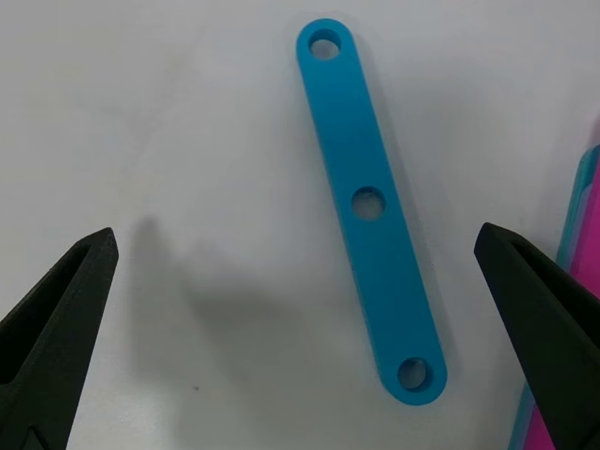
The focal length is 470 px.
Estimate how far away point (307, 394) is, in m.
0.140
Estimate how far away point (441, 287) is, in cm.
14.1
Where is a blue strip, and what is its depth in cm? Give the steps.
Position in the image: (380, 249)
Edge pixels: (339, 220), (400, 204)
Size in pixels = √((400 - 339)² + (220 - 204)²) = 63 px
True size ≈ 1.8 cm
Distance = focal length · true size / size in pixels = 470 · 1.8 / 63 = 13.4 cm
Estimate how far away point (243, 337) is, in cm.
14.2
